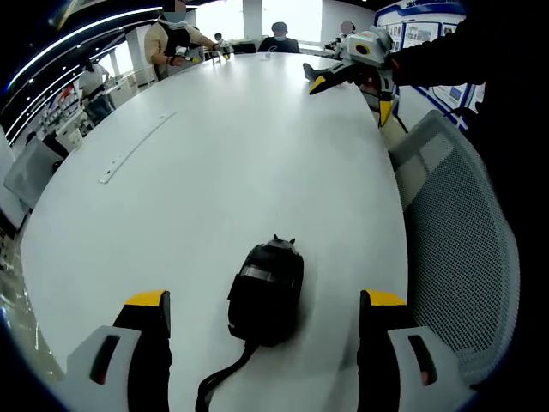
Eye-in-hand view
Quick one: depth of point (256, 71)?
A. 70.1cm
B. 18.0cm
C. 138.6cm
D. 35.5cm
A
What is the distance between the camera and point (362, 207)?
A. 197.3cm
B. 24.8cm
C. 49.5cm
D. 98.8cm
B
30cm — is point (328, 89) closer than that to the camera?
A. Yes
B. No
B
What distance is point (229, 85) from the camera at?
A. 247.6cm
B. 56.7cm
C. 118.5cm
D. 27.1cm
B
